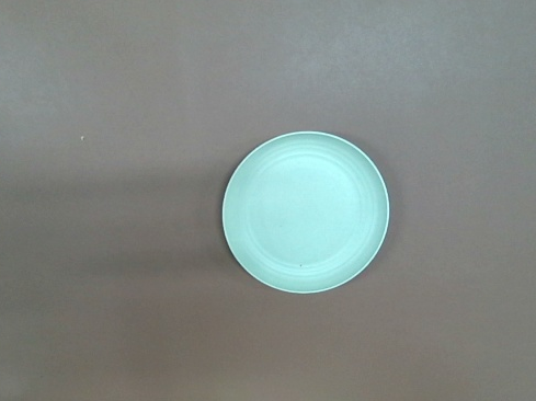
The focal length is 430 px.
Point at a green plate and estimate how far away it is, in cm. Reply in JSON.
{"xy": [306, 207], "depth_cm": 59.1}
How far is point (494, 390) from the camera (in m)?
0.67
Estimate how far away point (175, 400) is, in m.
0.73
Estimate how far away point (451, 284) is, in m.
0.61
